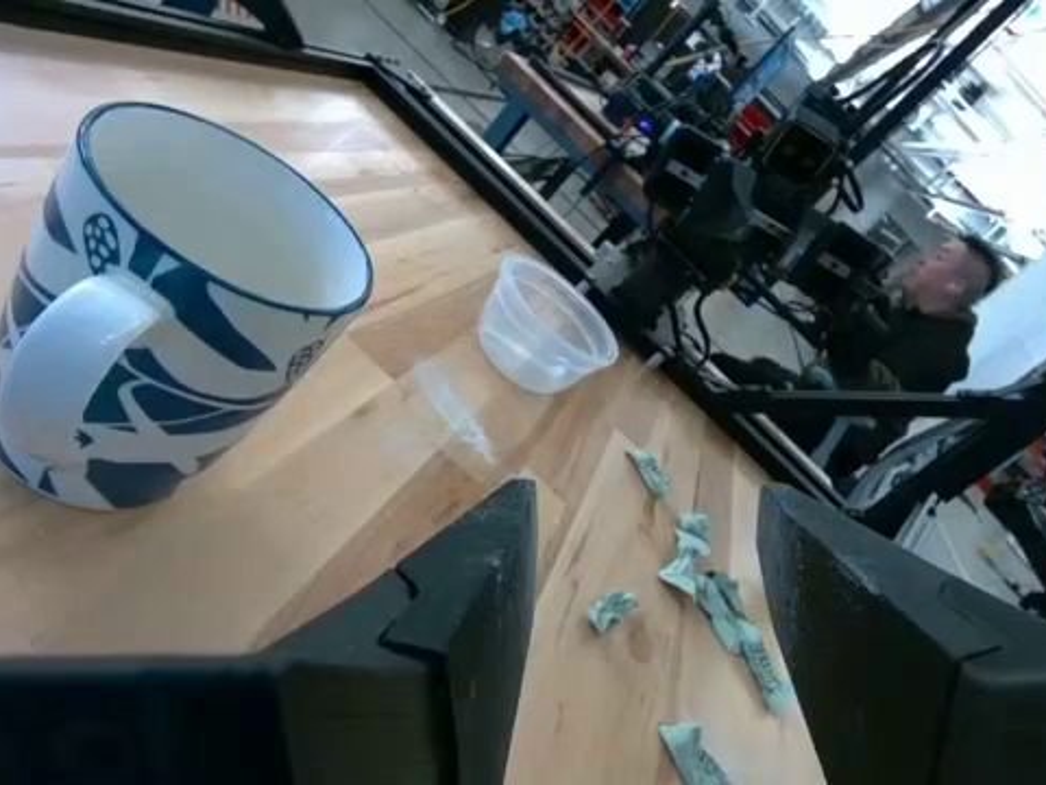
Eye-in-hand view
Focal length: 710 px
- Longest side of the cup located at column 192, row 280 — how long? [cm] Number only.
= 12.6
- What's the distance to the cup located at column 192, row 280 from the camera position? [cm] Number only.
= 17.3
